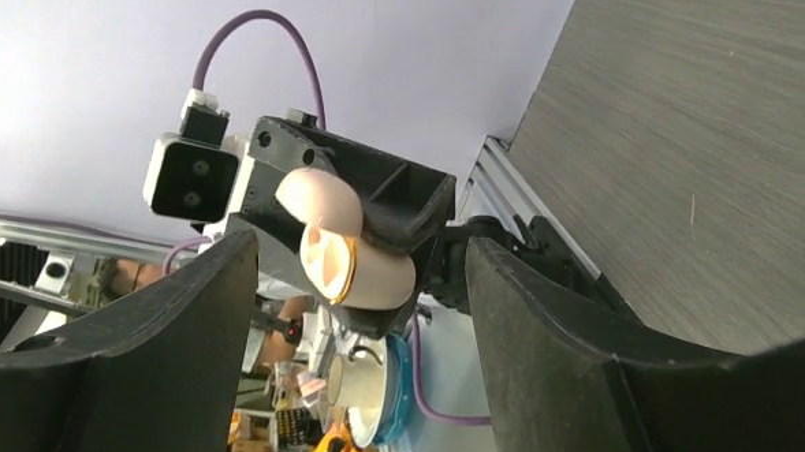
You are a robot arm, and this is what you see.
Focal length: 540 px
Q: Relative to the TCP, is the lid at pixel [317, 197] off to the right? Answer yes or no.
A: no
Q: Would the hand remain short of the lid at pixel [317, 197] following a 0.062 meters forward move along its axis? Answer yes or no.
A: no
